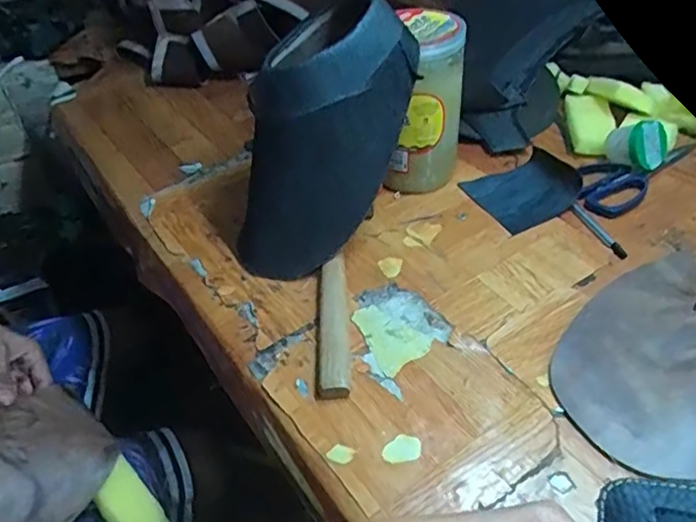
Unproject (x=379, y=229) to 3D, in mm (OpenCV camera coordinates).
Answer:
(32, -32, 617)

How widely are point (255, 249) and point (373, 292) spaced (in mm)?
120

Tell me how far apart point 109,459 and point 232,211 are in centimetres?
28.3

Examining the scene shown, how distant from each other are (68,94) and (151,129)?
8.02 inches

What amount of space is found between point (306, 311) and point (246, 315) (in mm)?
55

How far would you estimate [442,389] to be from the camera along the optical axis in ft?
1.52

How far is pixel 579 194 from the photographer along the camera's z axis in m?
0.63

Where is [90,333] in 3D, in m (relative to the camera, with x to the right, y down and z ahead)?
(-0.377, 0.106, 0.881)

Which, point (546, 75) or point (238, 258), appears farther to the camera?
point (546, 75)

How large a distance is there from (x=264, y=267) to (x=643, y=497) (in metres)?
0.38

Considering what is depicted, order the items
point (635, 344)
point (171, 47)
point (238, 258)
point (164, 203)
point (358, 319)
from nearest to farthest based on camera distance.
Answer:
point (635, 344), point (358, 319), point (238, 258), point (164, 203), point (171, 47)

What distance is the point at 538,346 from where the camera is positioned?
491 mm

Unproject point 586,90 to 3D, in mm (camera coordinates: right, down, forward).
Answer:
(304, -218, 769)

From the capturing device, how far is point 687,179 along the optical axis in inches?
25.62

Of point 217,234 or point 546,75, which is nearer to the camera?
point 217,234

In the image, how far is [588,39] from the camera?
2.544 feet

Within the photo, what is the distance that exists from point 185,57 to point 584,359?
2.414ft

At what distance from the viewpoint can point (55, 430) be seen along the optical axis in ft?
2.00

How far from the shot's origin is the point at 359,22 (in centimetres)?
51.6

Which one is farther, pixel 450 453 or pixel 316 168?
pixel 316 168

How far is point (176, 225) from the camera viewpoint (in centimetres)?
65.6

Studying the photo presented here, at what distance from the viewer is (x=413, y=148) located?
62.9 cm

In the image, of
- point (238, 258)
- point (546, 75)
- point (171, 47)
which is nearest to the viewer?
point (238, 258)
